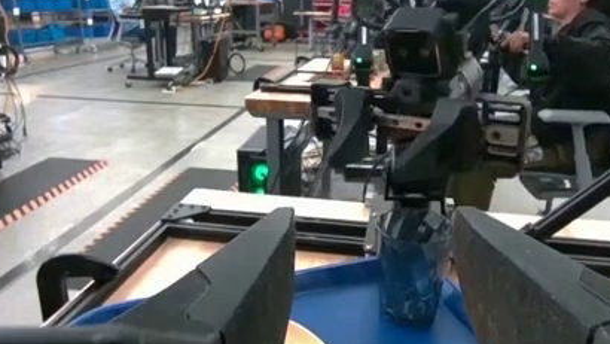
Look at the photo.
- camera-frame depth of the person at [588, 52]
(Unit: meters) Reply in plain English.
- Looking through the camera, the person at [588, 52] is about 1.78 m away.
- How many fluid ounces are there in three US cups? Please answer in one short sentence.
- There are 24 US fluid ounces in three US cups.
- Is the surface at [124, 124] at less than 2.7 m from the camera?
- no
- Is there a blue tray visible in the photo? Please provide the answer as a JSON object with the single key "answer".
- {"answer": "yes"}
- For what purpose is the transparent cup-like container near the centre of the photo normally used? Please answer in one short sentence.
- It is normally used for holding a drink.
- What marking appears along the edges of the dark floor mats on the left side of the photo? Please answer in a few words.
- Orange and dark stripes
